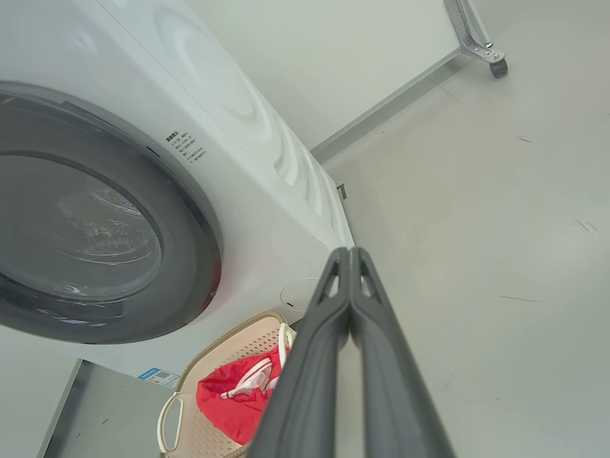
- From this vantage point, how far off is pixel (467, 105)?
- About 0.896 m from the camera.
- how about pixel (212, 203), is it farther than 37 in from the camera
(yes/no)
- No
